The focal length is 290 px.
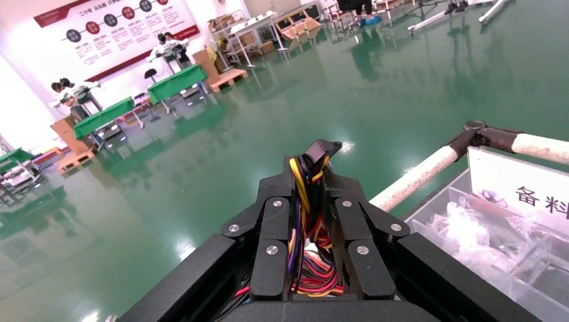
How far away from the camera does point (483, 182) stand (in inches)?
14.98

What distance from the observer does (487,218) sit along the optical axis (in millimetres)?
358

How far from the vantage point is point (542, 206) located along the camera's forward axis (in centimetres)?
32.6

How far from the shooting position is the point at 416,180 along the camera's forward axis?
0.421 m

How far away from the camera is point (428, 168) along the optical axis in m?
0.429

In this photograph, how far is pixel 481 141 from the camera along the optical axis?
44.6 centimetres

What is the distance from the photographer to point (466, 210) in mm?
377

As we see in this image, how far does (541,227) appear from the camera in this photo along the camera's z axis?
1.041ft

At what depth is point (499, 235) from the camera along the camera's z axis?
1.098ft
